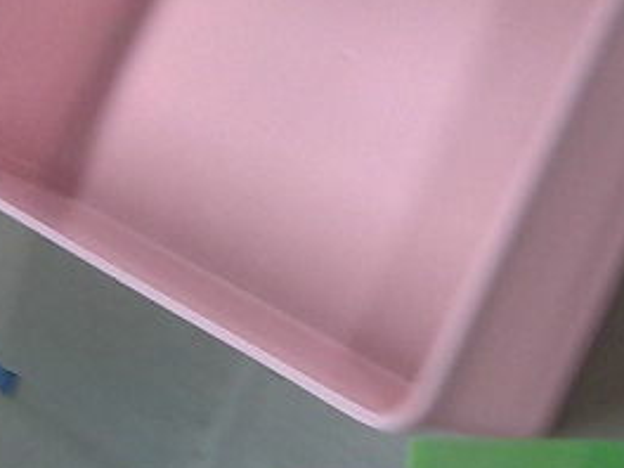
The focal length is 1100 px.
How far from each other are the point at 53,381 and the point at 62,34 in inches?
6.63

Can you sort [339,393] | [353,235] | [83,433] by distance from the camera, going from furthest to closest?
[83,433], [353,235], [339,393]

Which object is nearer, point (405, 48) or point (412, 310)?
point (412, 310)

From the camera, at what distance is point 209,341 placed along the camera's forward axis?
0.48 meters

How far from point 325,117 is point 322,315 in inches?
3.50

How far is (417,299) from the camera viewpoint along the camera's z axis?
1.403 feet

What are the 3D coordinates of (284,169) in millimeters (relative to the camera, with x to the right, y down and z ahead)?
(-12, -28, 482)

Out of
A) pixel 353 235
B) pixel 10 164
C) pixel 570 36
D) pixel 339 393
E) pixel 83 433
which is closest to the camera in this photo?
pixel 339 393

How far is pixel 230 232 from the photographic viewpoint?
488 mm

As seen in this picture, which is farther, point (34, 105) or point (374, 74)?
point (34, 105)

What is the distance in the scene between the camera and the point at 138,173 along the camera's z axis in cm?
52.9

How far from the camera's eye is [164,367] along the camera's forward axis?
489 millimetres

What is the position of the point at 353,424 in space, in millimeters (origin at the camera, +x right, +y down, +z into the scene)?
(16, 74, 427)

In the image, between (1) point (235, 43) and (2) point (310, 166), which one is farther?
(1) point (235, 43)

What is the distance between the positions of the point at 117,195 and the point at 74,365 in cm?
8.3

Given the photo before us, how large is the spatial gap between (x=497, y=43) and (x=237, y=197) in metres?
0.13

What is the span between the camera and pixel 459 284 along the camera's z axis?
0.42 meters

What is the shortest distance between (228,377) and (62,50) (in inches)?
7.56

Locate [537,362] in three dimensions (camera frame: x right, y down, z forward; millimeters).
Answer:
(73, 42, 353)

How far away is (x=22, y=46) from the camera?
53.6 centimetres

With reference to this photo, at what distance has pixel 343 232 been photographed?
456 mm

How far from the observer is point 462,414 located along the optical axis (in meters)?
0.32

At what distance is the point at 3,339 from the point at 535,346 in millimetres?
302
